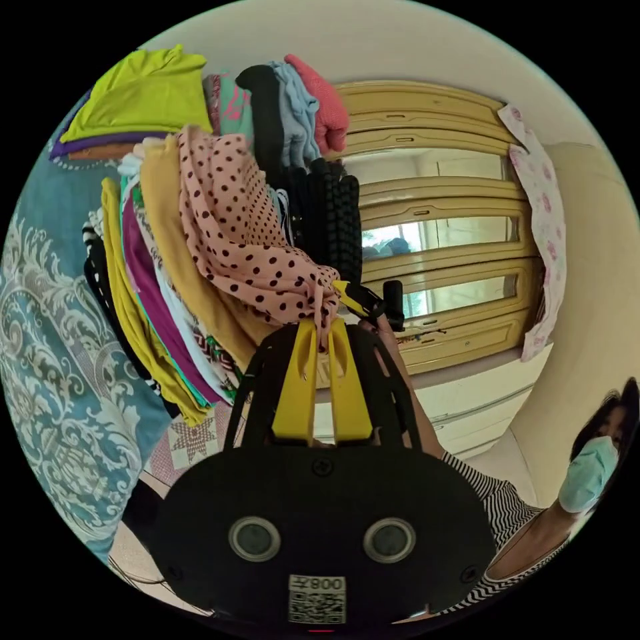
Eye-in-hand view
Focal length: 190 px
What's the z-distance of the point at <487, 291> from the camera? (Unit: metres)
0.84 metres.
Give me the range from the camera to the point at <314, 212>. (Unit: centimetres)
43 centimetres or so.
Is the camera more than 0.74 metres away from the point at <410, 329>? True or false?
True
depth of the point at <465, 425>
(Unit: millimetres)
It's 1309 millimetres away.
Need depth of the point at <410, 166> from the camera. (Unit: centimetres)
I'd estimate 63 centimetres.
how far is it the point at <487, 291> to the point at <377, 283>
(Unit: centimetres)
It's about 70 centimetres.
